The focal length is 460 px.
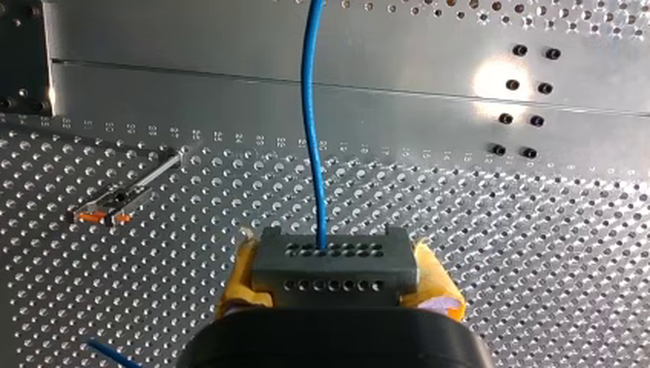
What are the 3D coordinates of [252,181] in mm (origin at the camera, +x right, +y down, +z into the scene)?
(-73, -15, 450)

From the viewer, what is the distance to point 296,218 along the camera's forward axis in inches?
18.21

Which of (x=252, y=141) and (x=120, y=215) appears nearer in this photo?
(x=120, y=215)

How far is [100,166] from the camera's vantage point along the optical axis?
44.5 centimetres

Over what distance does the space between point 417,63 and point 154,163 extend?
0.264 metres

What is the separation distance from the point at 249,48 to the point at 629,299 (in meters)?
0.467

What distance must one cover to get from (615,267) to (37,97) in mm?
588

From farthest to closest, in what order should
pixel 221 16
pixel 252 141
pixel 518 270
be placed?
pixel 518 270 > pixel 252 141 > pixel 221 16

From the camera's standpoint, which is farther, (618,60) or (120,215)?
(618,60)

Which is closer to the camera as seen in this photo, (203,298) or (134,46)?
(134,46)

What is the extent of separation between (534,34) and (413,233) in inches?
8.39

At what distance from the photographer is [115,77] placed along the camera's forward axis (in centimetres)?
41.9

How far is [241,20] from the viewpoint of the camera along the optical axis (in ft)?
1.327

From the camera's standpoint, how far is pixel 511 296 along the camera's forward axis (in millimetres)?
491

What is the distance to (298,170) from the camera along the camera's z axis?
45.0 cm

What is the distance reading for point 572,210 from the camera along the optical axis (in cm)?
46.1

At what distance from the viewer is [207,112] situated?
1.410ft

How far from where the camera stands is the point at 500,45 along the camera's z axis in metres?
0.412

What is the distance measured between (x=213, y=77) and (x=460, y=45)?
22.3 cm

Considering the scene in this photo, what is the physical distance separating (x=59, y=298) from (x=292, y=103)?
324mm

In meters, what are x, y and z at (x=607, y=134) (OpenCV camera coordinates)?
(0.265, -0.059, 0.437)

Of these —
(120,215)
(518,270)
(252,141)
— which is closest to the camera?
(120,215)

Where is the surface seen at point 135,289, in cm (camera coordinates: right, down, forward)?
(-20.1, 9.7, 48.7)
